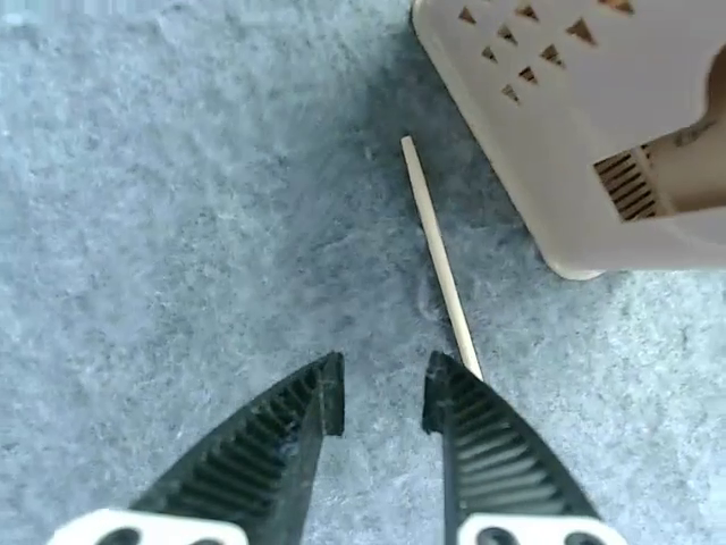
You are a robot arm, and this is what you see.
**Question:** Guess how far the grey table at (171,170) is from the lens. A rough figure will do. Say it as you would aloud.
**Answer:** One hundred ninety-nine millimetres

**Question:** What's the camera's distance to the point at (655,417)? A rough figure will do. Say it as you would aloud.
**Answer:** Two hundred thirty-two millimetres

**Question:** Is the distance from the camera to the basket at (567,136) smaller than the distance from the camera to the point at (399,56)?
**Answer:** Yes

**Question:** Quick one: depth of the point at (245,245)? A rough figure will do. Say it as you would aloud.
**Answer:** Two hundred two millimetres

